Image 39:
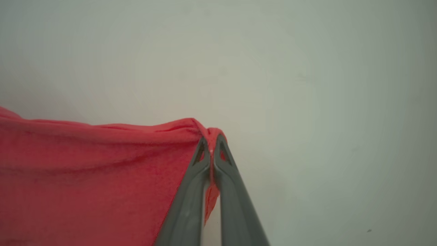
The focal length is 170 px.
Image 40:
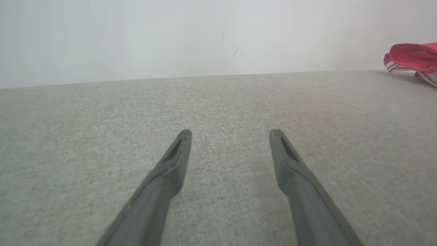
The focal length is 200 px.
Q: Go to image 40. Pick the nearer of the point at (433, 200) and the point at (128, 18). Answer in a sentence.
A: The point at (433, 200) is closer.
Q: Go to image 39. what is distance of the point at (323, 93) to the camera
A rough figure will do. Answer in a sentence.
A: It's roughly 29 cm from the lens.
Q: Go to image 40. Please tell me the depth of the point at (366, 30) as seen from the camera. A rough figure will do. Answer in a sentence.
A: The camera is 55 cm from the point at (366, 30).
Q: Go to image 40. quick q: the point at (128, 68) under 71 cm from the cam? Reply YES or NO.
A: YES
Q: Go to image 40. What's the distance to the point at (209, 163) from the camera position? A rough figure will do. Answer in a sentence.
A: That's 12 cm.
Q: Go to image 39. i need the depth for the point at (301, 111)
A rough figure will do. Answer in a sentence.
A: Its depth is about 30 cm.
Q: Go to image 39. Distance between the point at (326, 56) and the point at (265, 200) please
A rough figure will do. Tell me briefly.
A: ~28 cm
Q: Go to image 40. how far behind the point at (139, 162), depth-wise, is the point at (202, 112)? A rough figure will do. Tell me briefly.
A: Looks like 5 cm.
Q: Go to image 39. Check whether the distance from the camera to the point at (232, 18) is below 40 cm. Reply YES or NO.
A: YES
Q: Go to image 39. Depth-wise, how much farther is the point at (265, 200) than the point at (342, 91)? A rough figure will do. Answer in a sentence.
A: That's about 6 cm.
